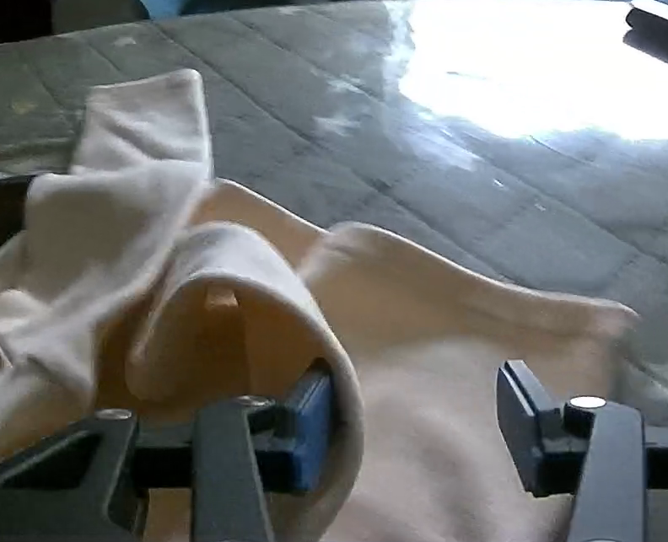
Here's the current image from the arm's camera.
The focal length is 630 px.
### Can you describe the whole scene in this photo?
A crumpled piece of pale peach cloth lies on a shiny grey surface marked with crossing lines. Two dark gripper jaws reach in from the bottom edge, and a fold of the cloth curls around the left one. Bright light reflects off the surface at the upper right.

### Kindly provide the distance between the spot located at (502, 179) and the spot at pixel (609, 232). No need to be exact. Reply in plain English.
They're about 6 cm apart.

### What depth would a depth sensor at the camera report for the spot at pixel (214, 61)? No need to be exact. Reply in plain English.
Its depth is about 43 cm.

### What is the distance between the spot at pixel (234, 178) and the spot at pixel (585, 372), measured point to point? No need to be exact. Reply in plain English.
~20 cm

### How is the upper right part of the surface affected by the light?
Washed out by bright glare

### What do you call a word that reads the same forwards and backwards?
It is called a palindrome.

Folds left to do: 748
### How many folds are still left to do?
There are 748 folds left to do.

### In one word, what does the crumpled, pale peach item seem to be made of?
Fabric

